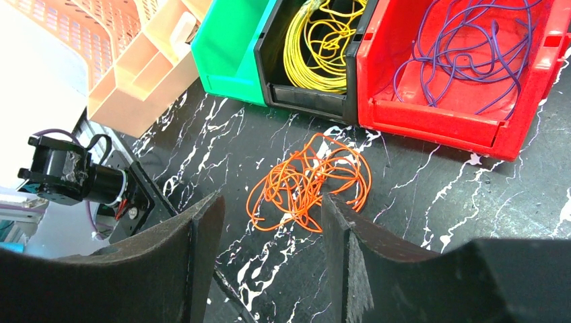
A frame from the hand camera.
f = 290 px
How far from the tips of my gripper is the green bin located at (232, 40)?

roughly 33.1 cm

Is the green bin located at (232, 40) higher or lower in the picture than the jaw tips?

higher

